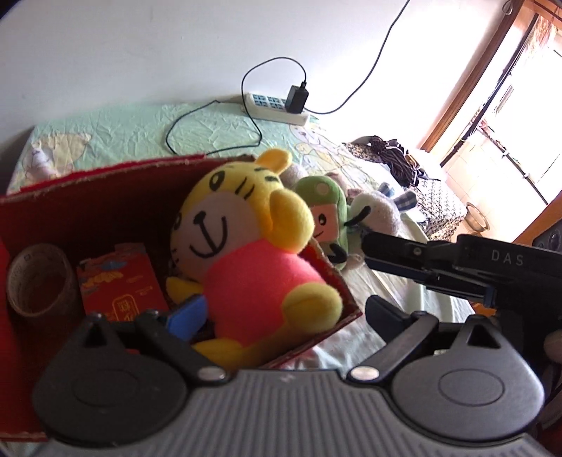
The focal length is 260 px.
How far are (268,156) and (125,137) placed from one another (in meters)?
0.370

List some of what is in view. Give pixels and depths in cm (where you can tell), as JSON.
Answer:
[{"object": "tape roll", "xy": [38, 281]}, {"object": "red cardboard box", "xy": [105, 196], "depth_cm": 19.3}, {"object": "yellow tiger plush", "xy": [245, 246], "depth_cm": 18.7}, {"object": "red packet", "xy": [123, 285], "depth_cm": 20.6}]

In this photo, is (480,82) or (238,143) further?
(480,82)

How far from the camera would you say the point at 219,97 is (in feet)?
1.965

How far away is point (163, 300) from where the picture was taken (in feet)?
0.705

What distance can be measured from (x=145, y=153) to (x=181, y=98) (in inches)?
9.27

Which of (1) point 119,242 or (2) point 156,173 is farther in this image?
(1) point 119,242

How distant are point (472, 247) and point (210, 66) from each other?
64.1 cm

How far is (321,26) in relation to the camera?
0.540 m

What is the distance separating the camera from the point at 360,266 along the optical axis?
0.408 metres

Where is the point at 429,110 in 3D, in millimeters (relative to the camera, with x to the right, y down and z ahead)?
(726, -635, 1107)

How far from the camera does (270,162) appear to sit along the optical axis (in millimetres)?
220

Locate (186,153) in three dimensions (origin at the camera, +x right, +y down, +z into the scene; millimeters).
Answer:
(-189, -146, 437)

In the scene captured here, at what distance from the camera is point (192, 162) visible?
228 mm

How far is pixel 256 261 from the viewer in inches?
7.05

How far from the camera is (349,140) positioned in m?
1.025

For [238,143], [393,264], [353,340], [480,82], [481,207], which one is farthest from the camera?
[481,207]

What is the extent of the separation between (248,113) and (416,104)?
86.7 cm
